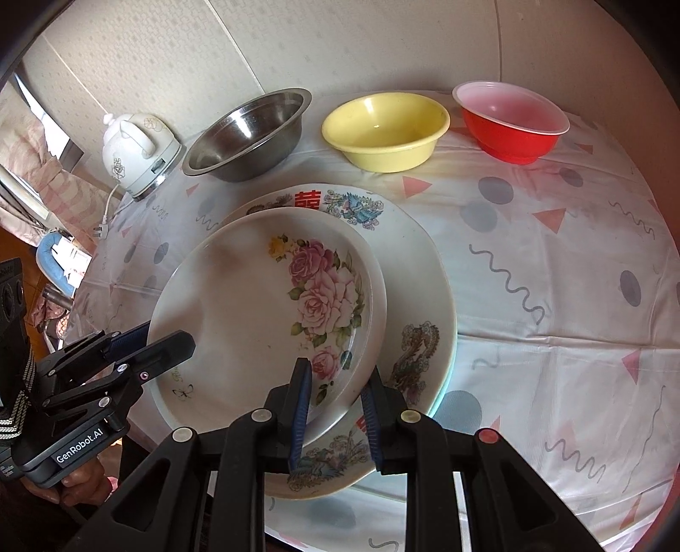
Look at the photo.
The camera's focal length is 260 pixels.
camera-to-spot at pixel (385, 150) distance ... 6.7 inches
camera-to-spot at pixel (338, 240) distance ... 5.7 inches
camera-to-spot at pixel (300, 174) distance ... 9.6 inches
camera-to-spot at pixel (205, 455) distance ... 2.5 inches
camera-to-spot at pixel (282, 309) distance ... 6.2 inches
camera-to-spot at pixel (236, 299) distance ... 6.6 inches
